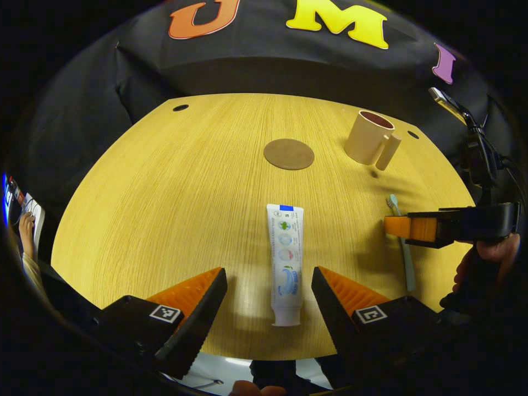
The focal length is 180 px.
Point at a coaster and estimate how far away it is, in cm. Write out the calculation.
Pixel: (289, 154)
Edge pixels: (263, 154), (314, 154)
Span in pixels = 314 - 263 = 51 px
Actual span ≈ 9.3 cm
Depth = focal length * actual span / span in pixels = 180 * 9.3 / 51 = 32.8 cm
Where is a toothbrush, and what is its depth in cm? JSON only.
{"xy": [406, 264], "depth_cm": 18.9}
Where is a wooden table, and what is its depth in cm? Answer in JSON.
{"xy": [170, 209], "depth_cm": 22.4}
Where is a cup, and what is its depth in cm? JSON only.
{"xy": [367, 144], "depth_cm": 26.4}
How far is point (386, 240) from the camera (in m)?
0.219
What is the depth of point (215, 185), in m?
0.255
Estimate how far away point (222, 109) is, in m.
0.400
